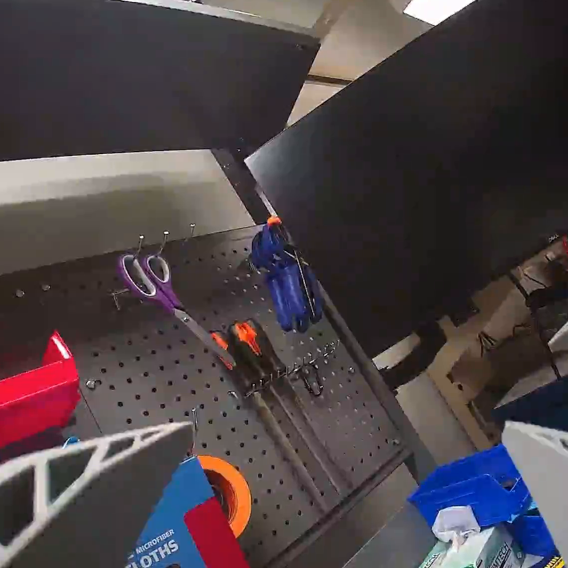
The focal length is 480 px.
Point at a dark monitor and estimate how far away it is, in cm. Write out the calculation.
Position in the image: (548, 96)
Edges: (417, 38), (549, 239)
Apparent size = √((549 - 417)² + (239 - 38)²) = 240 px
True size ≈ 34.3 cm
Depth = focal length · true size / apparent size = 480 · 34.3 / 240 = 68.6 cm
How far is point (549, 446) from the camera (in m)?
0.092
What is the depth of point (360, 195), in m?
0.688
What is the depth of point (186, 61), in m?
0.703
